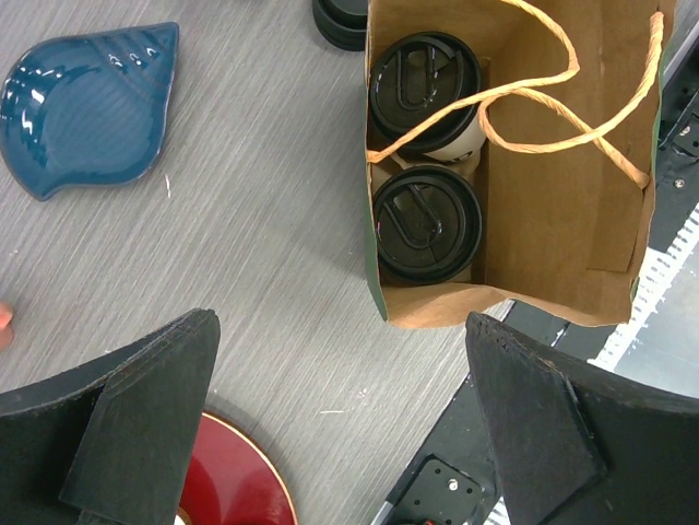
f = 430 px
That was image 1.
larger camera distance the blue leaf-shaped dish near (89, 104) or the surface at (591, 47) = the blue leaf-shaped dish near (89, 104)
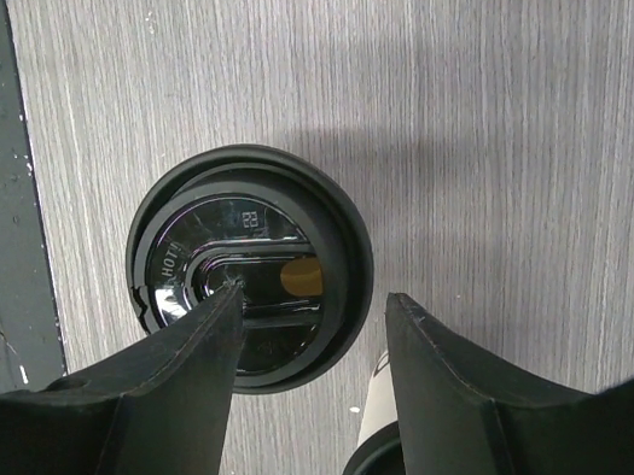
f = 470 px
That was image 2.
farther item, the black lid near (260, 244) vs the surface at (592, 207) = the surface at (592, 207)
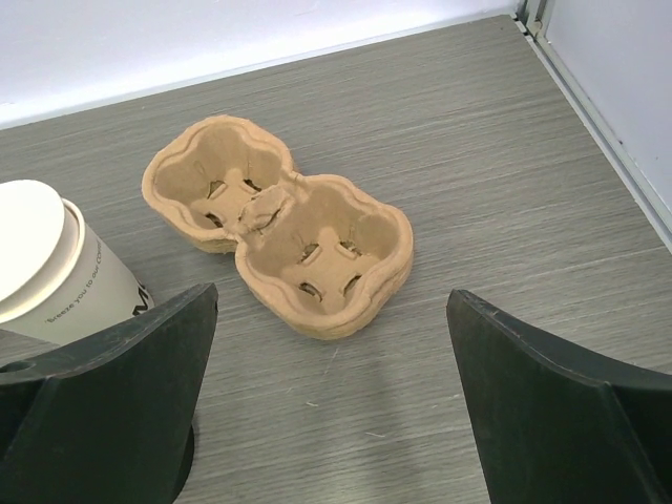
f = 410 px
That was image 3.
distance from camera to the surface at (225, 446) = 27.6 cm
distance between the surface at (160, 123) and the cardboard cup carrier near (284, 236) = 26.1 cm
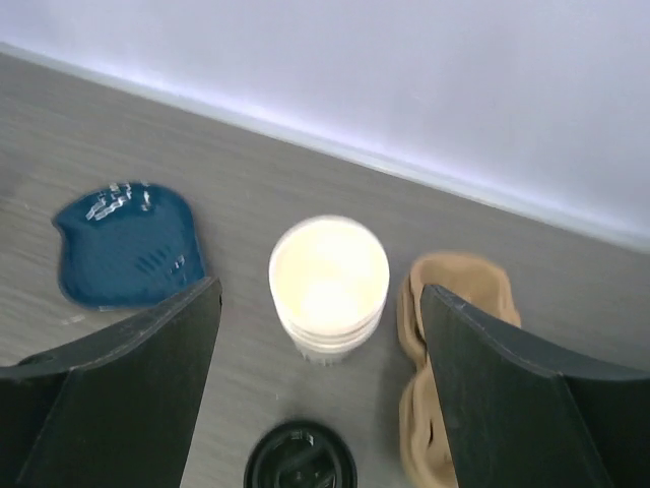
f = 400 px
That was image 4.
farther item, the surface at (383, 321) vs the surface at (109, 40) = the surface at (109, 40)
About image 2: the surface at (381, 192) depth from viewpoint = 26.3 cm
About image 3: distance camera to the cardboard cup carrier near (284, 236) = 29.6 cm
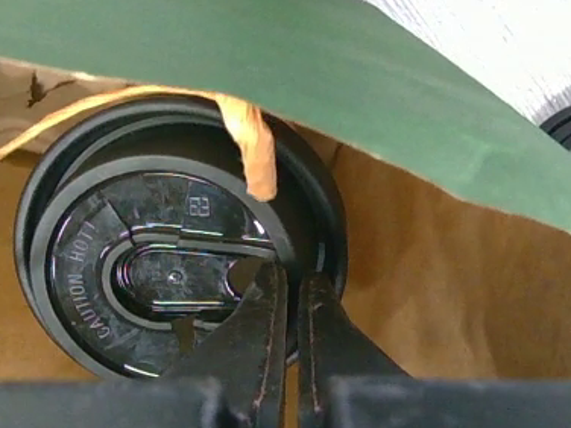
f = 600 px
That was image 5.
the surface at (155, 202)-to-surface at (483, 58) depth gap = 18.5 cm
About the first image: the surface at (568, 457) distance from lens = 8.1 cm
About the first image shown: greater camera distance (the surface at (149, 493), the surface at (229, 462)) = the surface at (229, 462)
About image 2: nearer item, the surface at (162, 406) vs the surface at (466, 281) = the surface at (162, 406)
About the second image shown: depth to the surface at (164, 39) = 26.0 cm
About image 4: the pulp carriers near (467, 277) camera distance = 39.7 cm
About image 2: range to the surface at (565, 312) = 26.5 cm
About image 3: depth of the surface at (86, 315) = 26.1 cm
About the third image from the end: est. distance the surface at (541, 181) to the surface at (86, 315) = 36.0 cm
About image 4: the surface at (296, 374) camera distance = 40.7 cm
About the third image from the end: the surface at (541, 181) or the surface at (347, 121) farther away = the surface at (347, 121)
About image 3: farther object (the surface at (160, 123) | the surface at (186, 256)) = the surface at (160, 123)
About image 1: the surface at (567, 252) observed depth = 25.7 cm
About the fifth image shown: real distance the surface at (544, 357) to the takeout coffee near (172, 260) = 8.9 cm
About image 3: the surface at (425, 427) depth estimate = 26.5 cm
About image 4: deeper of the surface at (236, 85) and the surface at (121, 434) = the surface at (236, 85)
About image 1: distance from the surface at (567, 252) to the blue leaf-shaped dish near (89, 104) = 45.7 cm
